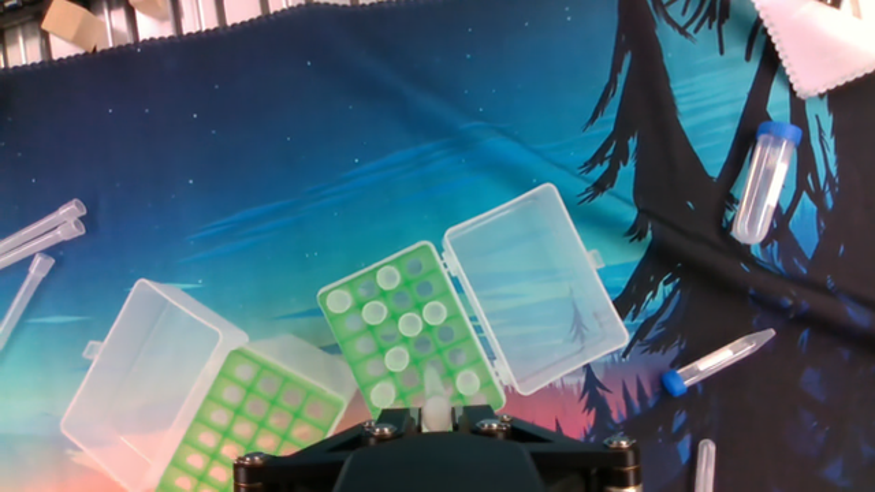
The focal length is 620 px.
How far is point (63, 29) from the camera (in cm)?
52.3
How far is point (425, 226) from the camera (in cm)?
54.9
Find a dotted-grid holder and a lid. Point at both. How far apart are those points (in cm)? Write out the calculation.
Dotted-grid holder: at (393, 309), depth ≈ 41.1 cm
Lid: at (517, 260), depth ≈ 54.8 cm
Offset across the image ≈ 10.4 cm
Depth offset = 54.8 - 41.1 = 13.7 cm
Straight-line distance = √(offset across the image² + depth offset²) = √(10.4² + 13.7²) = 17.2 cm
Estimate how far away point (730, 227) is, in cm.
54.6
